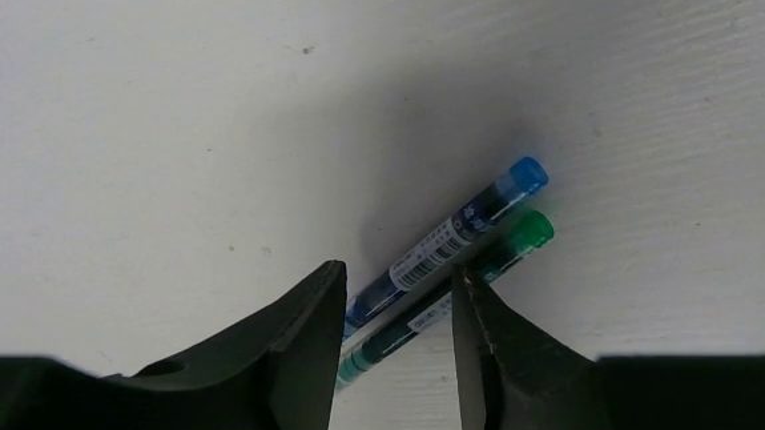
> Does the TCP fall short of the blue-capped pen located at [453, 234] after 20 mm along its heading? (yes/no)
No
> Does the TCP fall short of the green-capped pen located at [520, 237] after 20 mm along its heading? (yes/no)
No
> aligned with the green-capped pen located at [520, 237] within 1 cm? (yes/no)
No
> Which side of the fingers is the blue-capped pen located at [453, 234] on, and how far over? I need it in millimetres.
16 right
